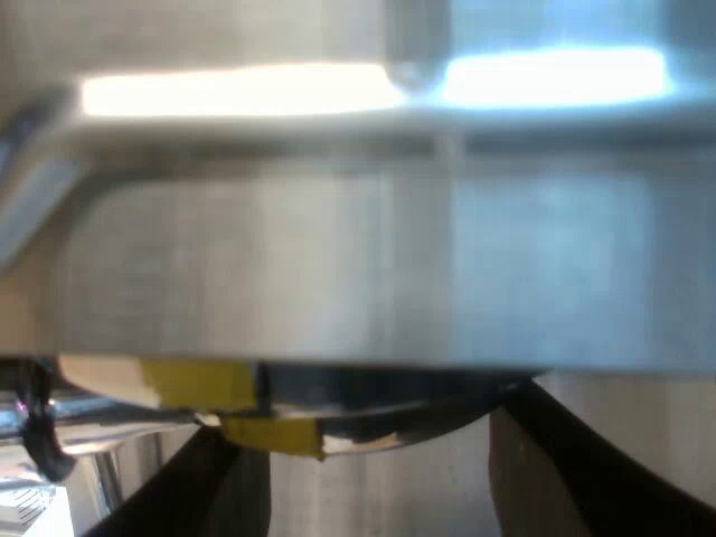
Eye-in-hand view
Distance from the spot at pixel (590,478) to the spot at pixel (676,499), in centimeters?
around 1.0 cm
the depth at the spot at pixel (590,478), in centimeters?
around 8.4 cm
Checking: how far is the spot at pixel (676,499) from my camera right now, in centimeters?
around 7.7 cm
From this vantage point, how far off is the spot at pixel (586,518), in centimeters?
around 7.8 cm
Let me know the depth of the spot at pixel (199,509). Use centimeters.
around 8.2 cm
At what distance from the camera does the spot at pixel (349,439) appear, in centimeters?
around 9.1 cm
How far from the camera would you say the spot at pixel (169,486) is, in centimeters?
around 8.6 cm
